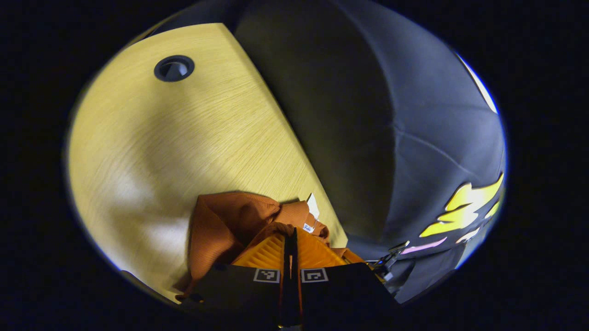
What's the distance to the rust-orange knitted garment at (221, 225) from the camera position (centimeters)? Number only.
11.8
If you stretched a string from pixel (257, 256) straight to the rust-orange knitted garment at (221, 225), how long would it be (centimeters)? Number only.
5.7
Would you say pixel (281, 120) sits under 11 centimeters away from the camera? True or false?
False
